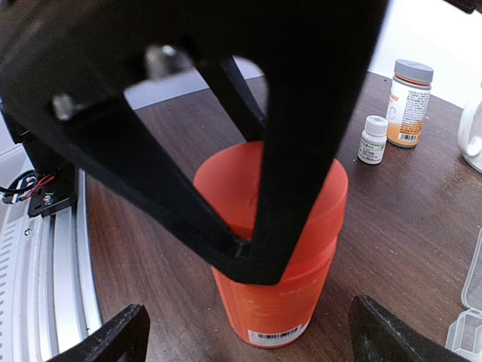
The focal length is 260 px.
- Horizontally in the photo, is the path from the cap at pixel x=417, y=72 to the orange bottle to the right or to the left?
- left
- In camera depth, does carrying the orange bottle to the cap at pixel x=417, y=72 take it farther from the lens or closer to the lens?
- farther
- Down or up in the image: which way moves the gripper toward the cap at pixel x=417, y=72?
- up
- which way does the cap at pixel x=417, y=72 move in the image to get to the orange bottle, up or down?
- down
